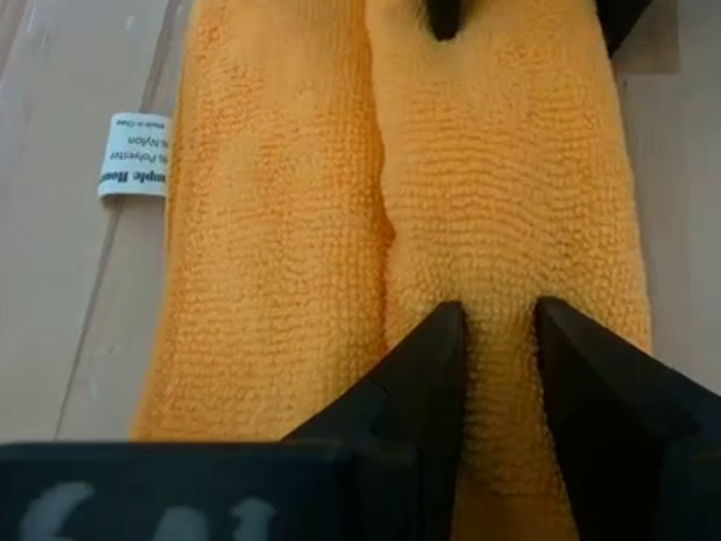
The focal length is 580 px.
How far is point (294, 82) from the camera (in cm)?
12.7
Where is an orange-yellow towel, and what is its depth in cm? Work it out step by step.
Pixel: (505, 169)
Endpoints: (392, 225), (632, 209)
Apparent span = sqrt((632 - 392)^2 + (225 - 209)^2) = 241 px
Actual span ≈ 4.7 cm
Depth = focal length * actual span / apparent span = 580 * 4.7 / 241 = 11.3 cm
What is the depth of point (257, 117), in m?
0.12
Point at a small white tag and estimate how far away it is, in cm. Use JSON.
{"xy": [137, 158], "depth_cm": 14.2}
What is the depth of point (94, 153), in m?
0.14
